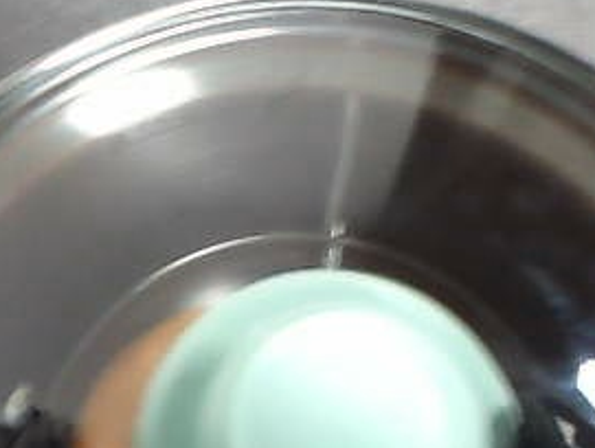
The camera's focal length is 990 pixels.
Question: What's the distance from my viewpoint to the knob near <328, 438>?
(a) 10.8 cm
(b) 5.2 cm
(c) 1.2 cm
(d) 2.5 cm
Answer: (a) 10.8 cm

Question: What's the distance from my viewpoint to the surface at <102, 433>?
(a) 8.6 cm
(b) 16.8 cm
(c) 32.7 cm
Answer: (b) 16.8 cm

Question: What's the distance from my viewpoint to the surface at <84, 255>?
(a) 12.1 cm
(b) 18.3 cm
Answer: (b) 18.3 cm

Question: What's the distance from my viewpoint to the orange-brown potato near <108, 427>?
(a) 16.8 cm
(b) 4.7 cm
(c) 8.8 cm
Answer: (a) 16.8 cm

